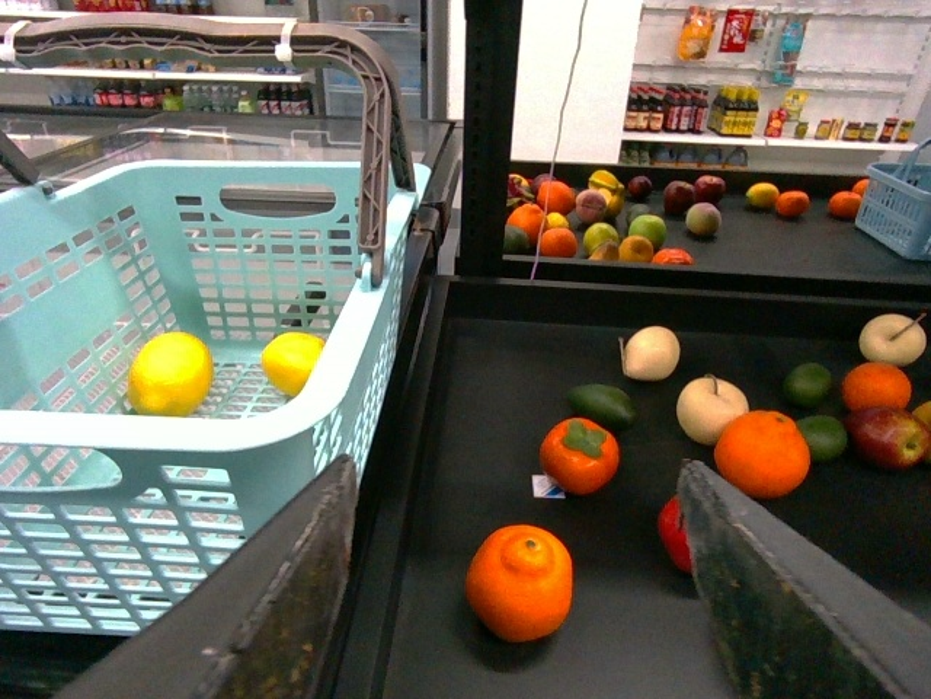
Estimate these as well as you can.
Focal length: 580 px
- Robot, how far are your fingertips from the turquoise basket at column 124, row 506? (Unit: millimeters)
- 199 mm.
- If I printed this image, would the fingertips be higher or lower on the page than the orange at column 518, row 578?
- Higher.
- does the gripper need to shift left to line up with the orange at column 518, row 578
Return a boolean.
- False
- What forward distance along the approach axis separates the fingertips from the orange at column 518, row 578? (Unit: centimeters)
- 23.0 cm.
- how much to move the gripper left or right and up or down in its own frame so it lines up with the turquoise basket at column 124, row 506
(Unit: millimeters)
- 145 mm left; 98 mm down.
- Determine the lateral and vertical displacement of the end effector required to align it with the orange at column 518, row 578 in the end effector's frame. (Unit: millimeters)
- 34 mm right; 310 mm down.
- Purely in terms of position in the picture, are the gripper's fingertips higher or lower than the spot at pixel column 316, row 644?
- Higher.
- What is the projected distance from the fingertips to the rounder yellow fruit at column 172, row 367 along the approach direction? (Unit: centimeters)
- 32.1 cm.
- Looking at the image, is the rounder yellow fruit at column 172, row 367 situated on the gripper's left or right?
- Left.
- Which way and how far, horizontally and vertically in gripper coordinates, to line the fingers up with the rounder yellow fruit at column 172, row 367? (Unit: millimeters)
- 244 mm left; 171 mm down.
